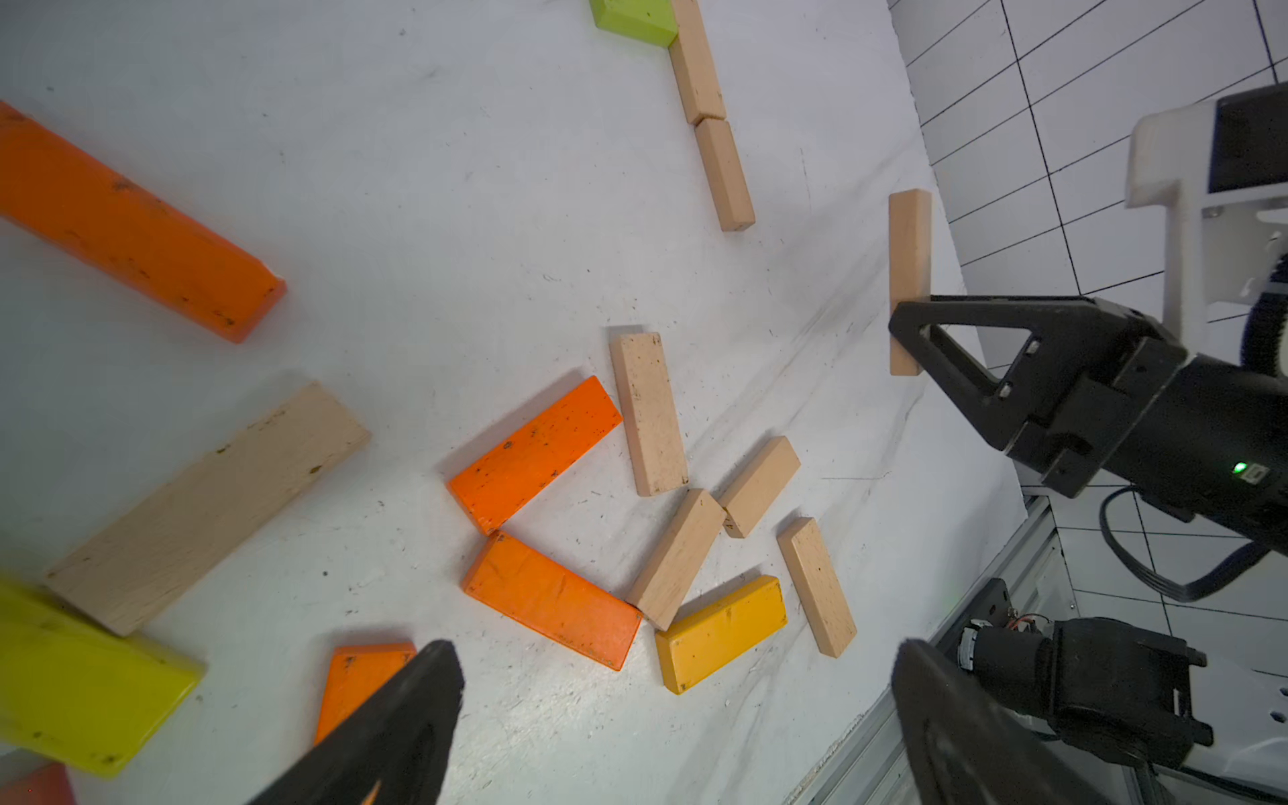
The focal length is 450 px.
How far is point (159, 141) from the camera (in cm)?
17.5
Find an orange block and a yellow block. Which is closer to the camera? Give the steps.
Orange block: at (525, 585), depth ≈ 21.2 cm
Yellow block: at (704, 641), depth ≈ 26.1 cm
Compare the depths: 21.2 < 26.1
Answer: orange block
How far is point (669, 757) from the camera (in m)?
0.253
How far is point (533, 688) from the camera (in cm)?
22.0
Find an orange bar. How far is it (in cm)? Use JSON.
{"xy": [198, 261], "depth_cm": 16.5}
